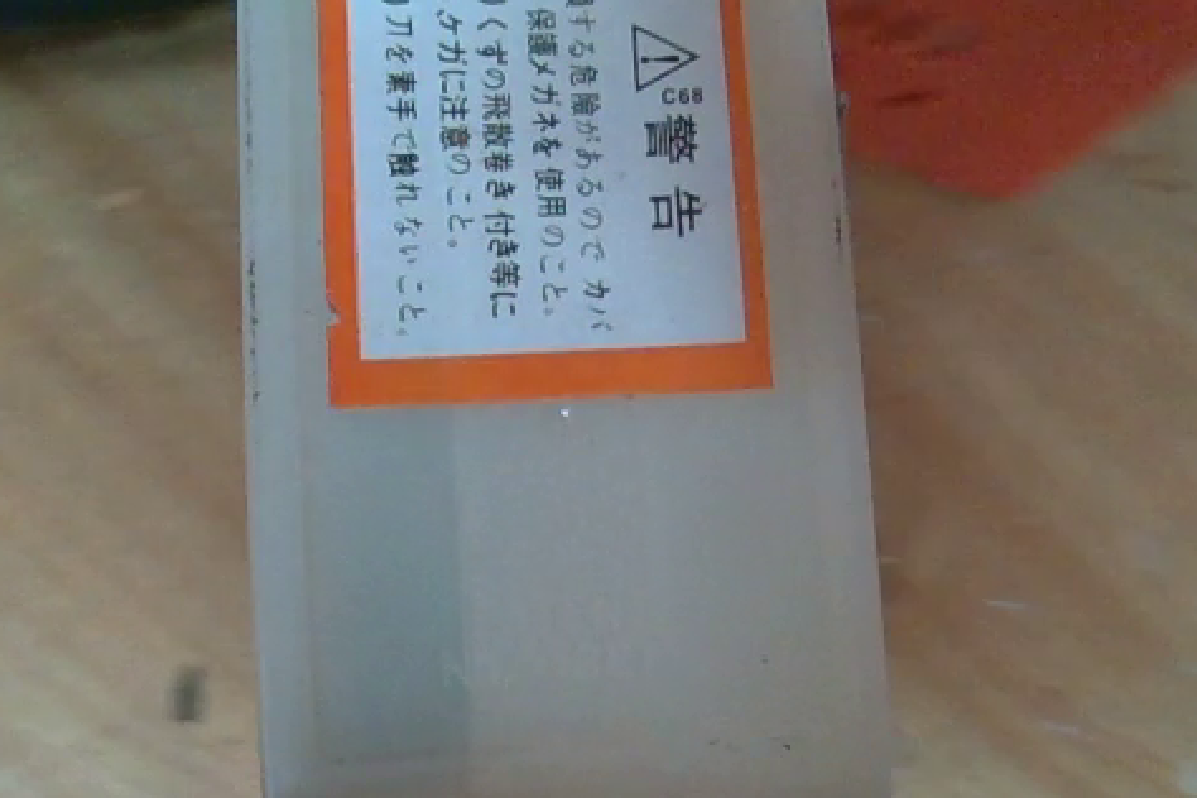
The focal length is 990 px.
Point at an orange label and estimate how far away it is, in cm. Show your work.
Position in the image: (544, 193)
Endpoints: (324, 154), (751, 141)
Span in pixels = sqrt((751 - 324)^2 + (154 - 141)^2) = 427 px
Physical span: about 3.5 cm
Depth = focal length * physical span / span in pixels = 990 * 3.5 / 427 = 8.1 cm
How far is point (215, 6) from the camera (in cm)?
15.1
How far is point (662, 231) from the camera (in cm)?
8.0
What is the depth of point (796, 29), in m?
0.08
